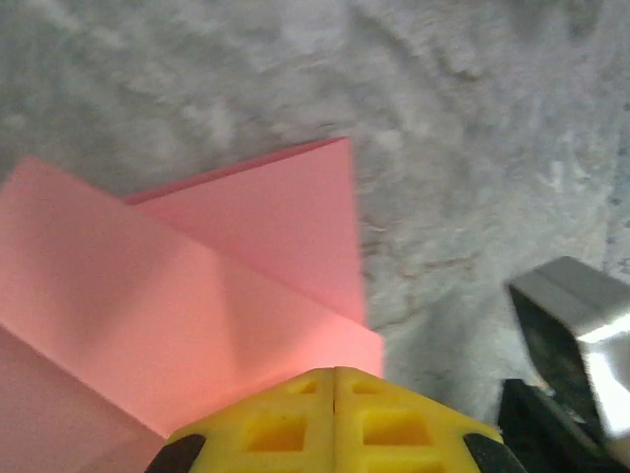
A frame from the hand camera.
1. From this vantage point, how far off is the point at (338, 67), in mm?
about 105 millimeters
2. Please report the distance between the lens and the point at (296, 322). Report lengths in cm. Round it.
about 10 centimeters
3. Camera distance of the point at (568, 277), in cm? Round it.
about 13 centimeters
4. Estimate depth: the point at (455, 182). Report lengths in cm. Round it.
about 16 centimeters
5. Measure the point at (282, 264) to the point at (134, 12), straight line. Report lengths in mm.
about 57 millimeters
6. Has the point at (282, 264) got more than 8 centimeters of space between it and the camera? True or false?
true
